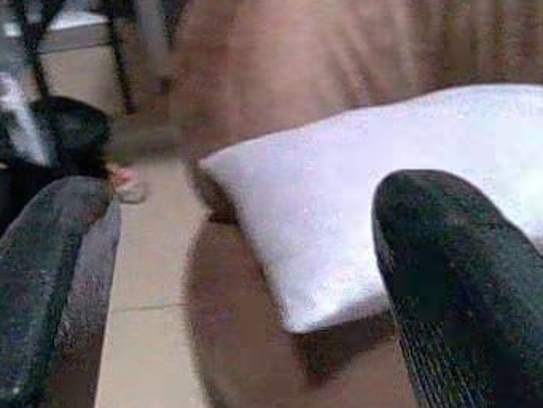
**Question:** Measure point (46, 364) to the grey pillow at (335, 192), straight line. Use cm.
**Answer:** 53.0 centimetres

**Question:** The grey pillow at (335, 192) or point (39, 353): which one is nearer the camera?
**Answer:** point (39, 353)

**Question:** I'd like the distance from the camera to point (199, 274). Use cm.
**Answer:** 76.1 centimetres

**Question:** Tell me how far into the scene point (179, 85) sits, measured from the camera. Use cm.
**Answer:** 73.3 centimetres

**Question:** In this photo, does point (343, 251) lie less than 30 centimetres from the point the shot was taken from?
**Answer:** no

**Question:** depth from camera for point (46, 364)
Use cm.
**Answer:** 6.1 centimetres

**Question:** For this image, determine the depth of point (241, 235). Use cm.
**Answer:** 77.9 centimetres

